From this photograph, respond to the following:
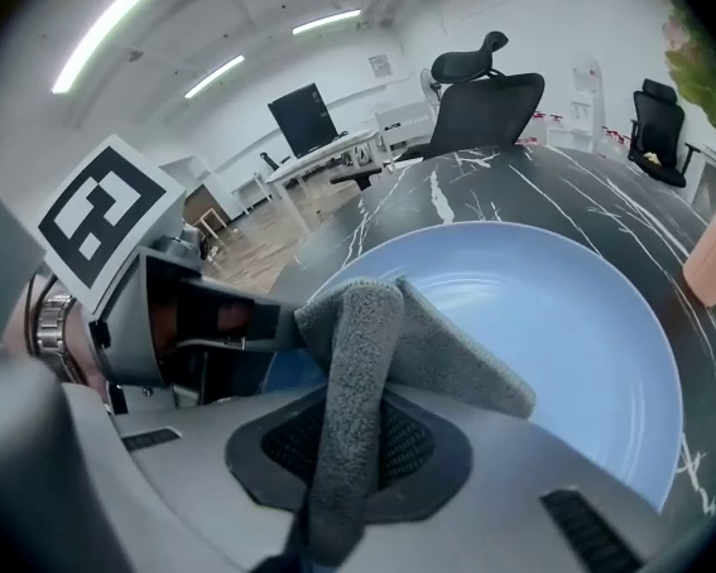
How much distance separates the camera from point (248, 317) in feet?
0.289

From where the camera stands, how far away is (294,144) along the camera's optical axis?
1.271 metres

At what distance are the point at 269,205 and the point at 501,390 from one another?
507.5 cm

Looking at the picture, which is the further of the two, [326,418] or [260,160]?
[260,160]

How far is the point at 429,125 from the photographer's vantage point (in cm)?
102.3

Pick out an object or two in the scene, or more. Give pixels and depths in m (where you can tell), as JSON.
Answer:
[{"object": "grey cloth", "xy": [356, 371], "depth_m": 0.080}, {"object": "plate", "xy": [575, 346]}]

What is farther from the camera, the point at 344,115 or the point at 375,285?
the point at 344,115

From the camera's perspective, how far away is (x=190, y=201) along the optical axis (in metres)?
4.059

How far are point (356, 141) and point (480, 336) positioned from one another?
1.405m

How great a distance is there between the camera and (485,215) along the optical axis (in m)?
0.191

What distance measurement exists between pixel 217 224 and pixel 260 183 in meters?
1.783

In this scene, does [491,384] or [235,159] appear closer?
[491,384]

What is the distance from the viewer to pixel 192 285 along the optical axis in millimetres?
74

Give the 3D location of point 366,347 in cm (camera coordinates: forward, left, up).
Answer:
(8.6, -0.4, -2.9)

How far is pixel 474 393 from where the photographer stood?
87 millimetres

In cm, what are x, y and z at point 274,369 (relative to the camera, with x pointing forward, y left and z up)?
(12.1, 5.8, -5.8)

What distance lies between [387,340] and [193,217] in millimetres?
6741

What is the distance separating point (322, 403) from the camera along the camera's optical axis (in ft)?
0.256
